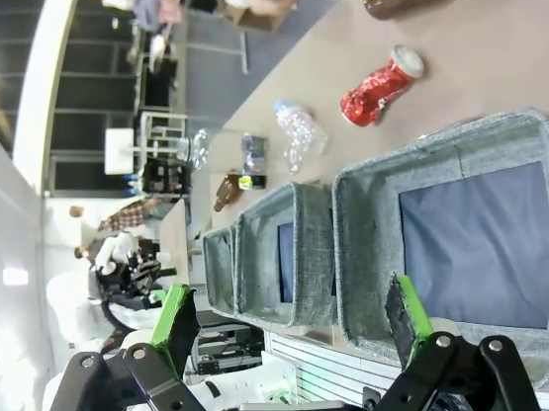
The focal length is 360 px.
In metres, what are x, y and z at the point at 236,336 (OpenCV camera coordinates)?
(-0.279, 0.964, 2.526)

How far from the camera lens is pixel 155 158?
17.385 ft

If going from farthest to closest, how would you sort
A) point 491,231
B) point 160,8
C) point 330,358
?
point 160,8 → point 330,358 → point 491,231

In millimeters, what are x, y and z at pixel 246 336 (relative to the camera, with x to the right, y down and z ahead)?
(-204, 954, 2503)

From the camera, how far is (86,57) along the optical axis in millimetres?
5172

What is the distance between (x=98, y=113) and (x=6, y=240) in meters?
2.676

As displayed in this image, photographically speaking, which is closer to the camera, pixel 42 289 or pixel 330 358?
pixel 330 358

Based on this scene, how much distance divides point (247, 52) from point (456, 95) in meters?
3.210

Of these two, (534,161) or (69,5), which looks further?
(69,5)

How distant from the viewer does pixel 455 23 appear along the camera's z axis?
35.0 centimetres

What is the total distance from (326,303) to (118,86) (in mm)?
6035

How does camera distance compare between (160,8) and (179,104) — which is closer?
(160,8)

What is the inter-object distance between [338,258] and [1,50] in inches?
245.61

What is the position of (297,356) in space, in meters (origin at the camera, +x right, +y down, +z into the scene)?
(0.064, 0.431, 0.968)

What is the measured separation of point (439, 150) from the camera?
1.127 feet

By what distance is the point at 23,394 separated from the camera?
9.179ft

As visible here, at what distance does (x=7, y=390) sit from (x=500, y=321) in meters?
4.004

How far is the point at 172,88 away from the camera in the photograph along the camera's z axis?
5.614 metres

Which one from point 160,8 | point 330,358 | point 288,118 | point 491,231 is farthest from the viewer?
point 160,8

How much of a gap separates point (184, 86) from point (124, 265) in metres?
5.547

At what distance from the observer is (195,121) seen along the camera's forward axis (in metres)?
5.017

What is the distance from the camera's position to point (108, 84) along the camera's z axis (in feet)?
17.613

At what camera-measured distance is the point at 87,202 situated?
206.94 inches
